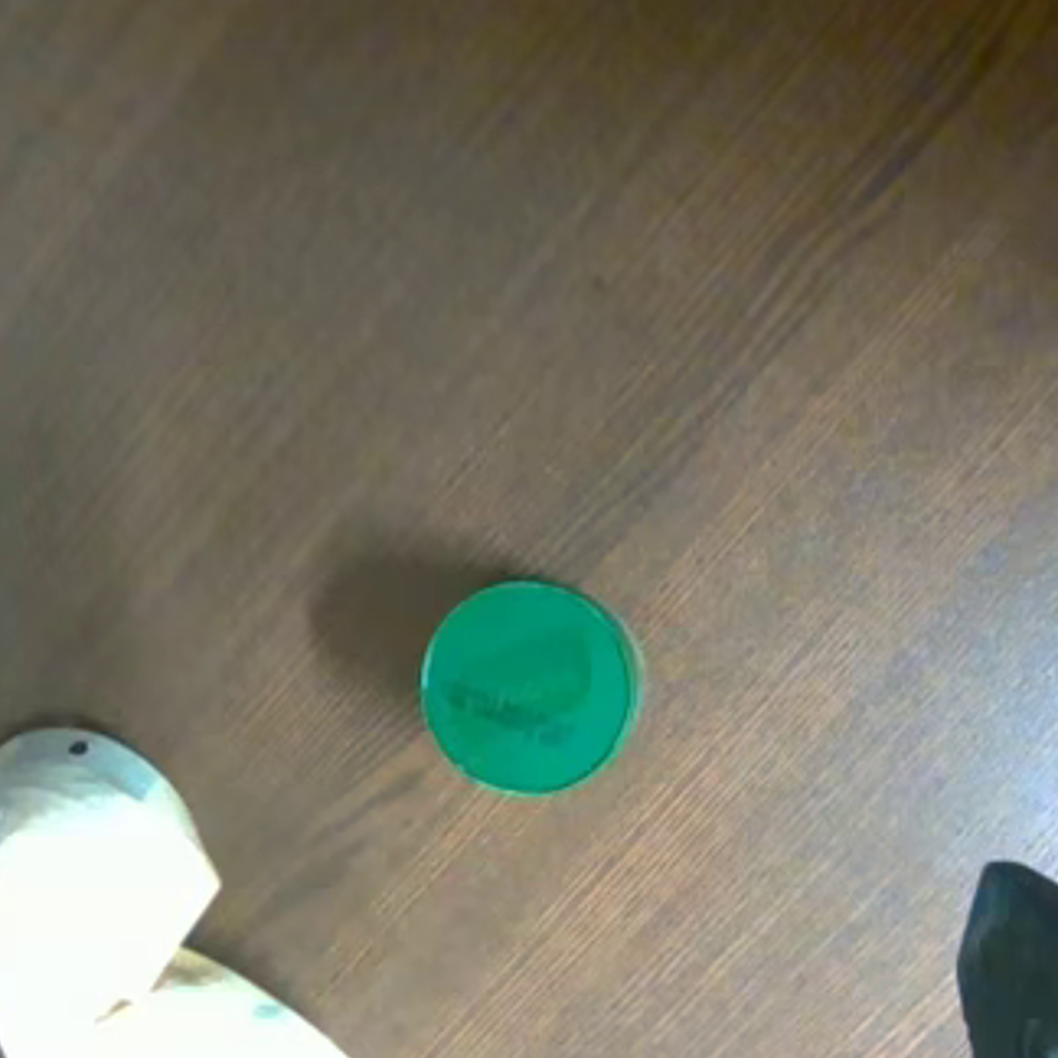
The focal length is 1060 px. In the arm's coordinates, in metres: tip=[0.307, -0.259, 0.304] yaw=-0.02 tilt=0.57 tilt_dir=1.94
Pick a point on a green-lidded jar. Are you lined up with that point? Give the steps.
Green-lidded jar: pixel (530, 684)
Going straight down, the gripper lands at: (614, 720)
Offset right in the picture ≈ -0.025 m
Offset up in the picture ≈ 0.010 m
Picture right, in the arm's axes = (cos(yaw), sin(yaw)) = (cos(-0.02), sin(-0.02)) = (1.000, -0.020)
Picture up, in the arm's axes = (-sin(yaw), cos(yaw)) = (0.020, 1.000)
Move = offset right * picture right + offset up * picture up = -0.025 * (1.000, -0.020) + 0.010 * (0.020, 1.000) = (-0.025, 0.011) m
Goal = tip + move = (0.307, -0.259) + (-0.025, 0.011) = (0.282, -0.248) m
Distance to move = sqrt((-0.025)^2 + 0.011^2) = 0.027 m
Lined up (within 0.02 m)? 0.027 >= 0.02, so no
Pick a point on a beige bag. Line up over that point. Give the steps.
Beige bag: pixel (93, 929)
Going straight down, the gripper lands at: (614, 720)
Offset right in the picture ≈ -0.191 m
Offset up in the picture ≈ -0.083 m
Picture right, in the arm's axes = (cos(yaw), sin(yaw)) = (cos(-0.02), sin(-0.02)) = (1.000, -0.020)
Picture up, in the arm's axes = (-sin(yaw), cos(yaw)) = (0.020, 1.000)
Move = offset right * picture right + offset up * picture up = -0.191 * (1.000, -0.020) + (-0.083) * (0.020, 1.000) = (-0.193, -0.079) m
Goal = tip + move = (0.307, -0.259) + (-0.193, -0.079) = (0.114, -0.338) m
Distance to move = sqrt((-0.193)^2 + (-0.079)^2) = 0.209 m
Lined up before moving (within 0.02 m)? 0.209 >= 0.02, so no
